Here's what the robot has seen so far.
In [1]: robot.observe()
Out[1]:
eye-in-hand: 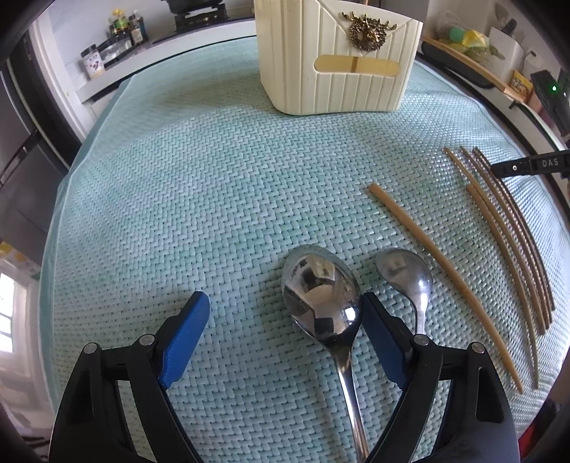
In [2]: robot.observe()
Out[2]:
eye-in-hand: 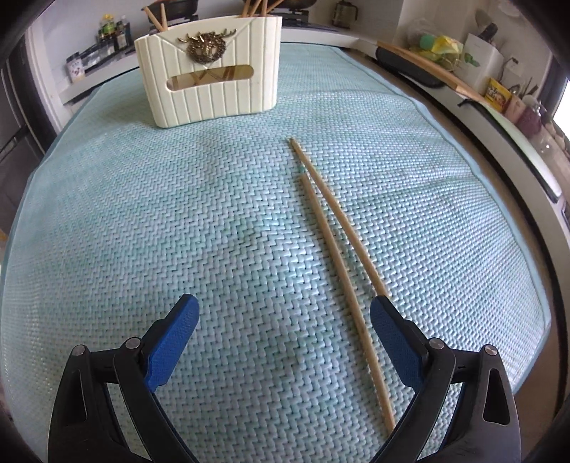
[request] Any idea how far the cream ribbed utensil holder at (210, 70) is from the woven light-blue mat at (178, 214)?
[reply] Approximately 160 millimetres
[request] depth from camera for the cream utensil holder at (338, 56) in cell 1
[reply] Approximately 145 millimetres
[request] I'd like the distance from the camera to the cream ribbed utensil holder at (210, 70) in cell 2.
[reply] Approximately 178 millimetres
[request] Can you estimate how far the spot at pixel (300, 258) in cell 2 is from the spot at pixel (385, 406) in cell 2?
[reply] Approximately 118 millimetres
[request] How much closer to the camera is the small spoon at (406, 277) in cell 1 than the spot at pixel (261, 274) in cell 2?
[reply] 29 millimetres
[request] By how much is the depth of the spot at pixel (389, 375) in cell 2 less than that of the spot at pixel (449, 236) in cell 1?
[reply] 24 millimetres
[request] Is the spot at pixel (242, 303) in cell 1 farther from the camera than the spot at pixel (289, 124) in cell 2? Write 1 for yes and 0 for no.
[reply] 0
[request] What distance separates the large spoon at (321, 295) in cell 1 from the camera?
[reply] Approximately 105 millimetres
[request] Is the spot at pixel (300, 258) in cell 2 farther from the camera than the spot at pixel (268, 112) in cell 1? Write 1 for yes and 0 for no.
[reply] 0
